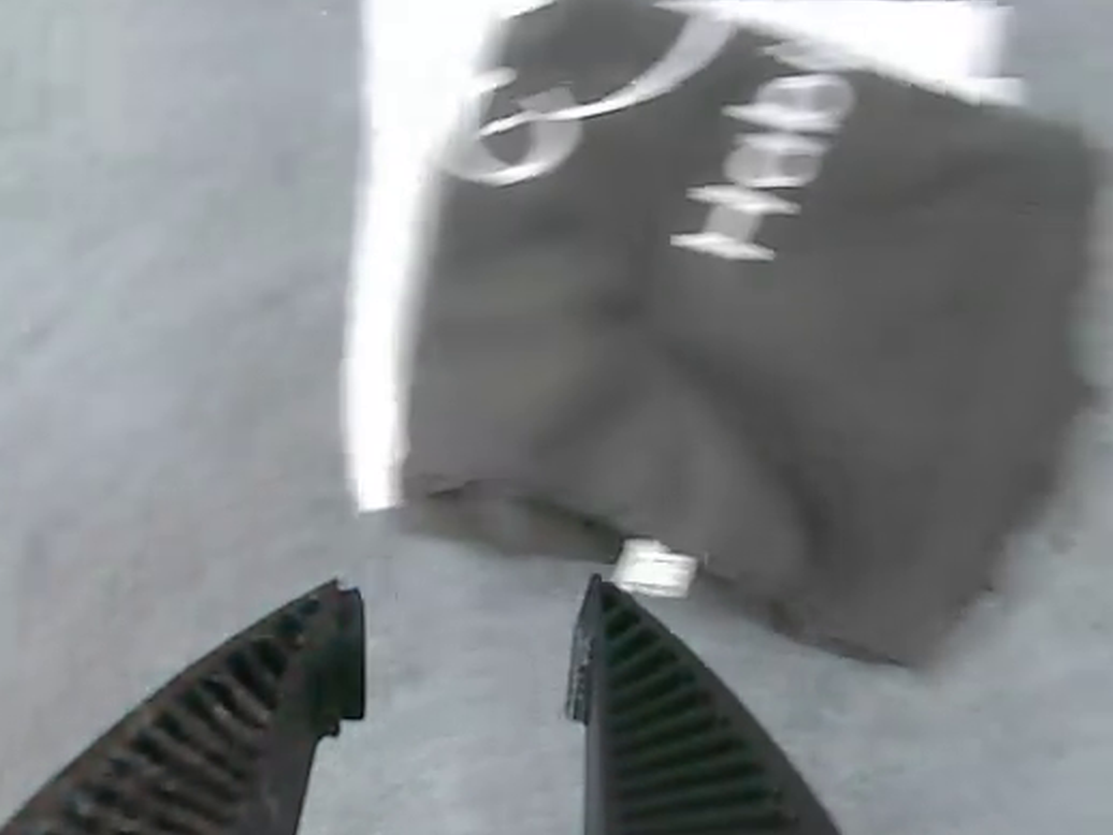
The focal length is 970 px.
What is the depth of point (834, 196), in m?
0.26
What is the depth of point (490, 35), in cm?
25.5
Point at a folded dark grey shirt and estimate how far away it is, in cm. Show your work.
Position in the image: (753, 348)
Opposite edges: (436, 233), (1071, 418)
Apparent size = sqrt((1071 - 436)^2 + (418 - 233)^2) = 661 px
True size ≈ 17.4 cm
Depth = focal length * true size / apparent size = 970 * 17.4 / 661 = 25.5 cm
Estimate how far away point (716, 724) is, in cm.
10.5
